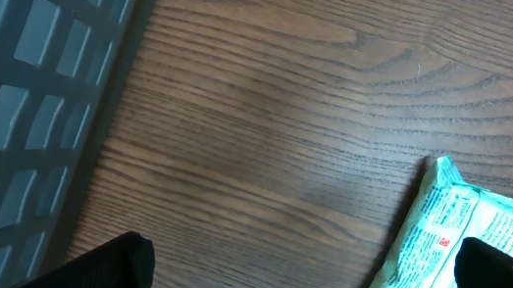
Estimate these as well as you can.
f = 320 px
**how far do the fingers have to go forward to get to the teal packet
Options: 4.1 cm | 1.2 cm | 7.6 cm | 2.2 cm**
7.6 cm

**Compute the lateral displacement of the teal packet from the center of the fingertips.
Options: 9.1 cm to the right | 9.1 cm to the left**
9.1 cm to the right

